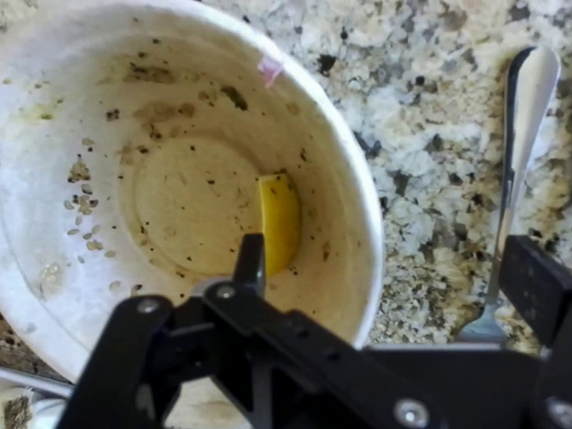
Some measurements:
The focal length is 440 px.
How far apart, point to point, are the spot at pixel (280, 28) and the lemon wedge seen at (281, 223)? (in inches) Just about 3.8 inches.
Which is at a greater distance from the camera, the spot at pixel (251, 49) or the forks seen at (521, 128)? The forks seen at (521, 128).
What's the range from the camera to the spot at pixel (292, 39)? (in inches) That's 8.6 inches.
